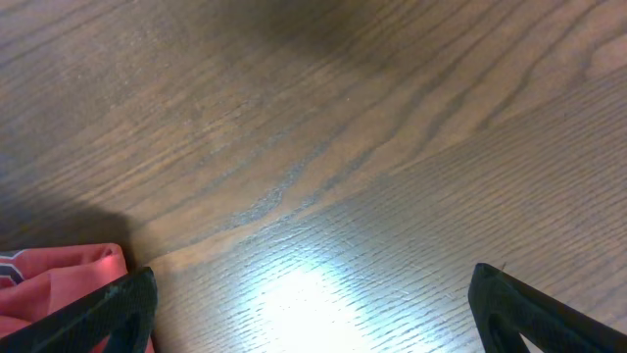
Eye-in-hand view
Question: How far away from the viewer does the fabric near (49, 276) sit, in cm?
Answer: 22.9

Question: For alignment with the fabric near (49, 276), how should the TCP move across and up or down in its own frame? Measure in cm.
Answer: left 19.0 / down 9.0

